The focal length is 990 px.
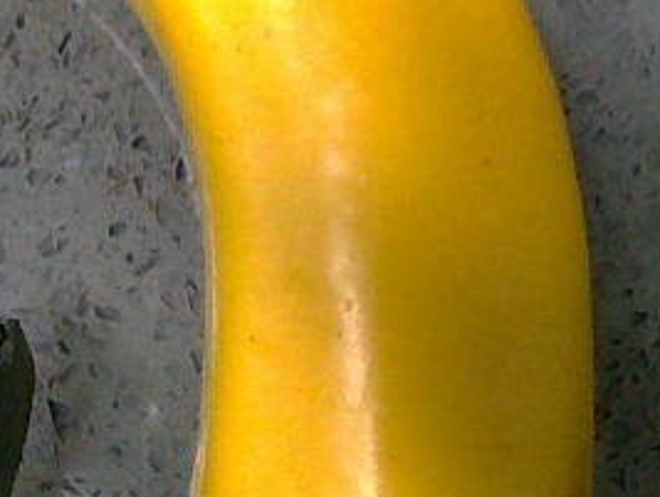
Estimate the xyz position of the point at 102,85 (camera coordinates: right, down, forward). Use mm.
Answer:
(-29, -21, 122)

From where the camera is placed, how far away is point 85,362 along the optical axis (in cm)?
11.8

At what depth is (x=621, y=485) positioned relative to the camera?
0.127m

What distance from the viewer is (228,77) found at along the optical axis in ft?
0.294

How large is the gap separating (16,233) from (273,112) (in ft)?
0.149

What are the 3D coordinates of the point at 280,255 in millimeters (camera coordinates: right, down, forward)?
(-4, 0, 88)

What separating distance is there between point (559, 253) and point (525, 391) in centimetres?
1.3

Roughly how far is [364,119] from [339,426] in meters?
0.026

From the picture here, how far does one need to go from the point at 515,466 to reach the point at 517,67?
0.036 meters

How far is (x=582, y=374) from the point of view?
9.3 centimetres

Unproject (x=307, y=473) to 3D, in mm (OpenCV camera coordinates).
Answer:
(-2, 19, 85)

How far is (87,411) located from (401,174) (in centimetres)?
5.3

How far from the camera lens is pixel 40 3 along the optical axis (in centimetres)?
12.1

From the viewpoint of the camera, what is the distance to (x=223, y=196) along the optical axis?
0.091m

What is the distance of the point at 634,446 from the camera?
0.418 ft

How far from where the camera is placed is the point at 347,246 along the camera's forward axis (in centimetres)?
8.6

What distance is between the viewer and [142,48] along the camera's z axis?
0.123m
